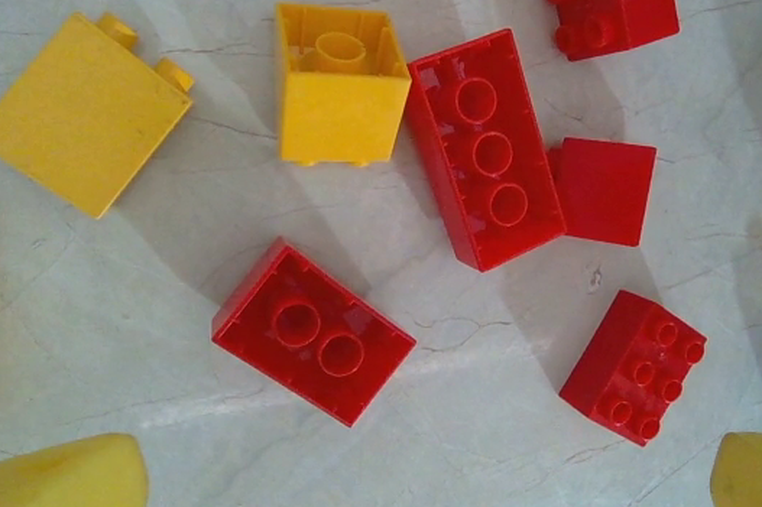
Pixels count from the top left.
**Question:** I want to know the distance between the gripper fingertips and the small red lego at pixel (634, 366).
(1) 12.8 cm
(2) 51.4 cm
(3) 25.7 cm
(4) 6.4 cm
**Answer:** 1

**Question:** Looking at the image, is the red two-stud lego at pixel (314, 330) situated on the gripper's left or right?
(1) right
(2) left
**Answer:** 2

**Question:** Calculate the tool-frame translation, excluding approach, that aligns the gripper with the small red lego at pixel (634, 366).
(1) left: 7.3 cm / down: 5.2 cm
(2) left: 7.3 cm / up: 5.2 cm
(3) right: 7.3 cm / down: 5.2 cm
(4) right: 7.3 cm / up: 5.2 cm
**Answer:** 3

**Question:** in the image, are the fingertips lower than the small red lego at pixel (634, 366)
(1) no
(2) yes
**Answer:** 2

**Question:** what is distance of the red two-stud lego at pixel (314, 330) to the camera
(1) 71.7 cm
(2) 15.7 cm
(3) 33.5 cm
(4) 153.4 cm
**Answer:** 2

